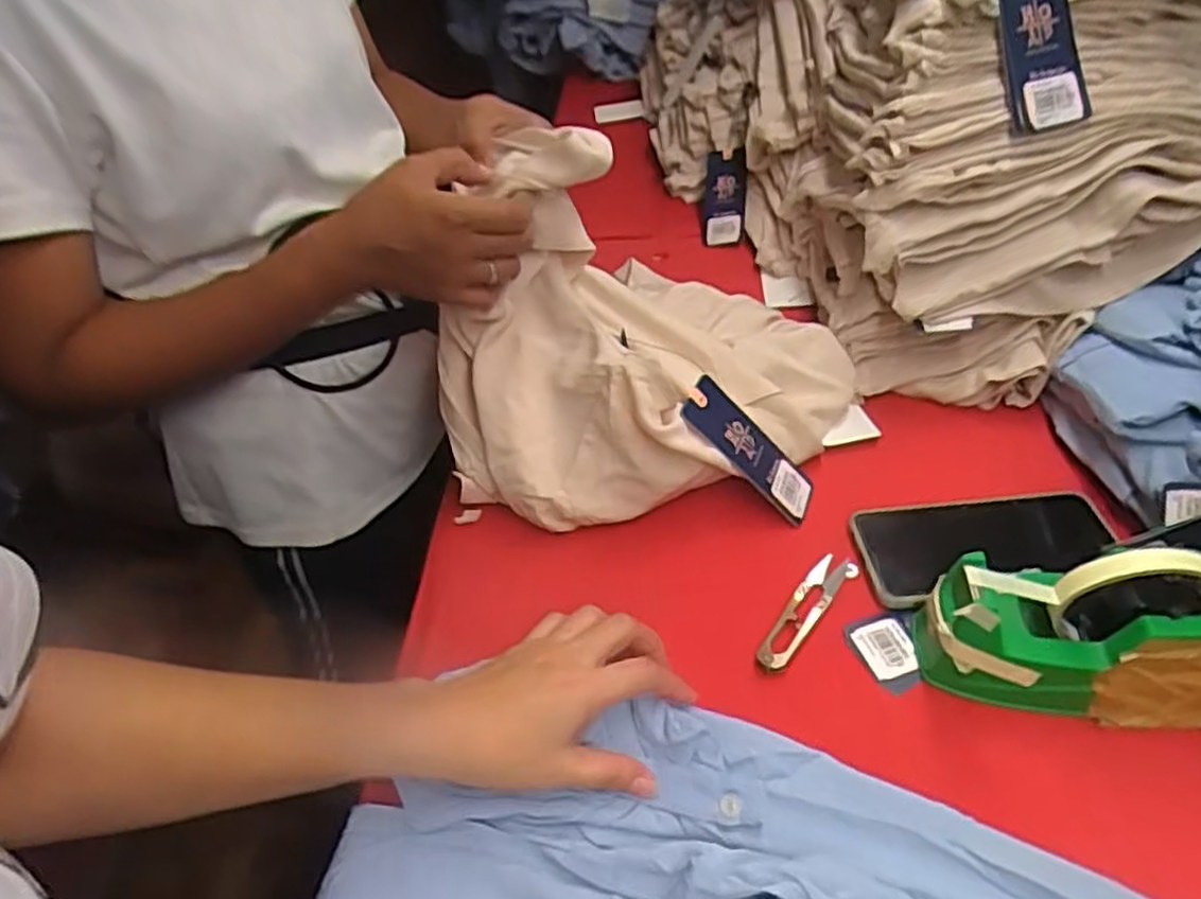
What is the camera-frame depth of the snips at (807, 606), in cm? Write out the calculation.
Edge pixels: (847, 559), (761, 669)
Real span across the line of sight ≈ 8.9 cm
Span in the image = √((847 - 761)² + (669 - 559)²) = 140 px
Focal length ≈ 780 px
Distance from the camera = focal length × real span / span in the image = 780 × 8.9 / 140 = 49.6 cm
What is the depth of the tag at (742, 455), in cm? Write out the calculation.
Edge pixels: (692, 395), (806, 509)
Real span across the line of sight ≈ 11.2 cm
Span in the image = √((806 - 692)² + (509 - 395)²) = 161 px
Distance from the camera = focal length × real span / span in the image = 780 × 11.2 / 161 = 54.3 cm
